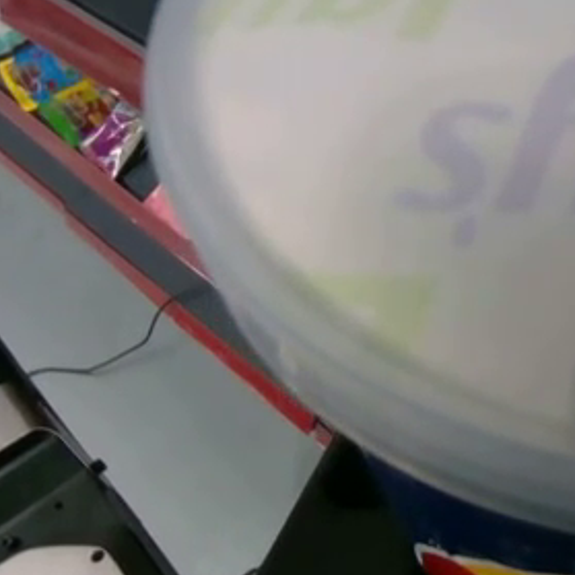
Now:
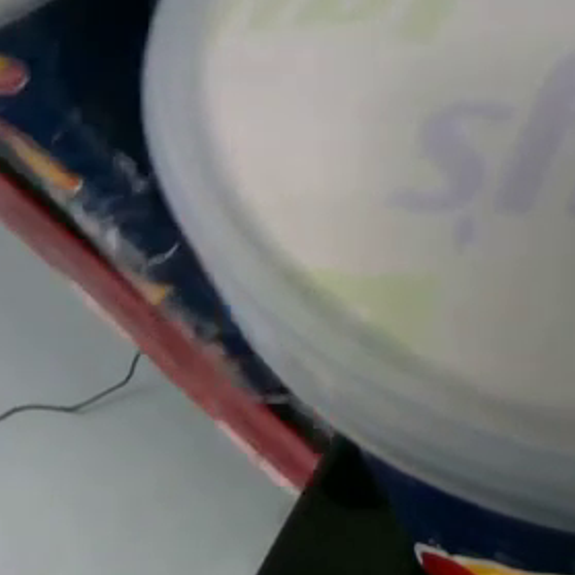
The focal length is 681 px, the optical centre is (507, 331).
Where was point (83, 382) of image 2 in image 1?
[100, 345]
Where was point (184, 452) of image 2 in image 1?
[203, 409]
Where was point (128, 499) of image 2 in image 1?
[148, 455]
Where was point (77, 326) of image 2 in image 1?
[94, 292]
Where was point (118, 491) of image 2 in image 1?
[137, 448]
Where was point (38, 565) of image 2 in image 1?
hidden
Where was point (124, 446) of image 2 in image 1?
[143, 404]
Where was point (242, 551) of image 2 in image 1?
[262, 501]
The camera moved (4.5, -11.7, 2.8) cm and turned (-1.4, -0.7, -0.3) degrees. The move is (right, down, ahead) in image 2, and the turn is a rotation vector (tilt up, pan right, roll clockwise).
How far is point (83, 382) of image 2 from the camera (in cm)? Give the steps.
Match in image 1: (100, 345)
Lens distortion: small
With the camera's turn undone = (100, 345) rotated by (1.4, 0.7, 0.3) degrees = (111, 326)
Disparity in y = 326 − 382 = -56 px
Pixels from centre = 326 − 331 = -5 px
Depth = (focal length × move down − pixels from centre × move ahead) ÷ disparity = (681 × (-11.7) − (-5) × 2.8) ÷ (-56) = (-7967.7 − (-14)) ÷ (-56) = -7953.7 ÷ (-56) = 142.0 cm
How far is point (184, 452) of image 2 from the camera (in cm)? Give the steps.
Match in image 1: (203, 409)
Lens distortion: small
With the camera's turn undone = (203, 409) rotated by (1.4, 0.7, 0.3) degrees = (213, 390)
Disparity in y = 390 − 452 = -62 px
Pixels from centre = 390 − 331 = 59 px
Depth = (focal length × move down − pixels from centre × move ahead) ÷ disparity = (681 × (-11.7) − 59 × 2.8) ÷ (-62) = (-7967.7 − 165.2) ÷ (-62) = -8132.9 ÷ (-62) = 131.2 cm
